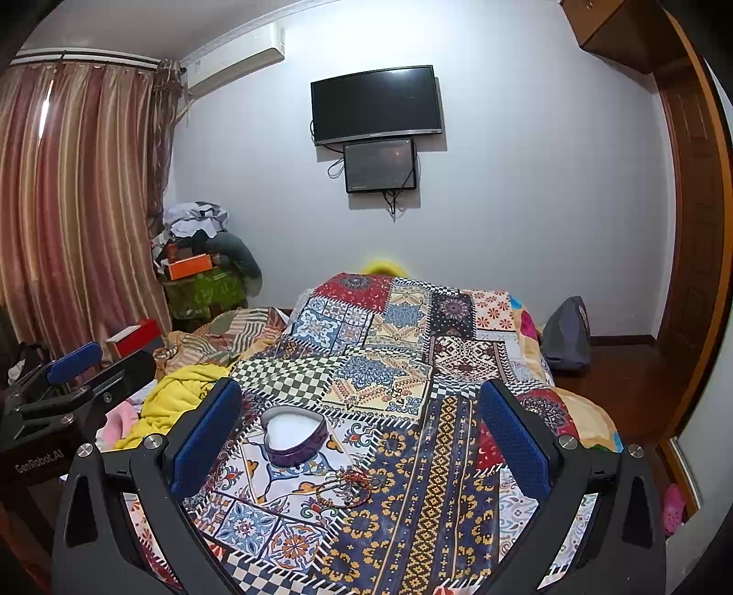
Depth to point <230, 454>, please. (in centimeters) ~35.8 cm.
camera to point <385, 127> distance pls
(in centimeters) ~132.0 cm.
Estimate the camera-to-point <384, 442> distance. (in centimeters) ~38.2 cm.
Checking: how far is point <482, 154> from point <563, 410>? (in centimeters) ~141.8 cm.
